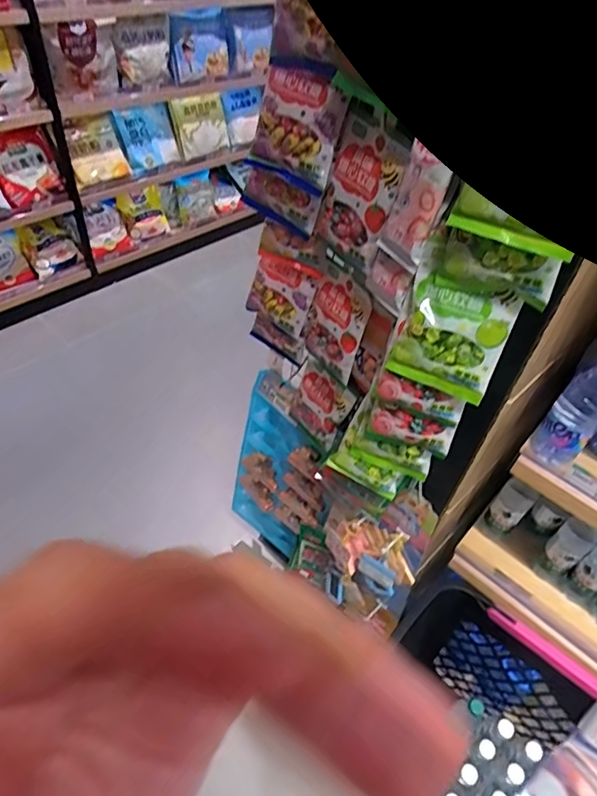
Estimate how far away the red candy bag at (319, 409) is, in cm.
100.8
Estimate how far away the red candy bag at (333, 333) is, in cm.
84.2
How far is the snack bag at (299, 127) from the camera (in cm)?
68.7
